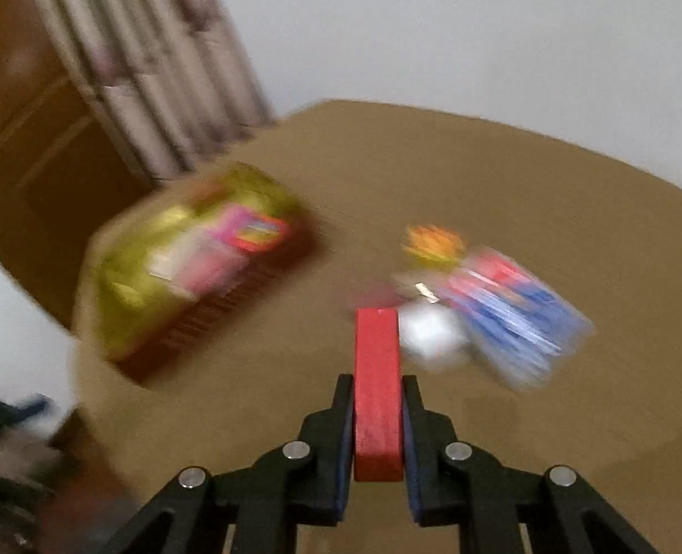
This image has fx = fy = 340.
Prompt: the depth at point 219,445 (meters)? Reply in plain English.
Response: Approximately 0.232m.

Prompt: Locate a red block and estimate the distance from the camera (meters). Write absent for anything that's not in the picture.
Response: 377,398, 0.102m

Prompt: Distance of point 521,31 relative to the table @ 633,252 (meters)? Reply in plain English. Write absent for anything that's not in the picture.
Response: It's about 0.308m.

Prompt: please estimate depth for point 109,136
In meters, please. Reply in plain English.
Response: The camera is 0.747m from point 109,136.

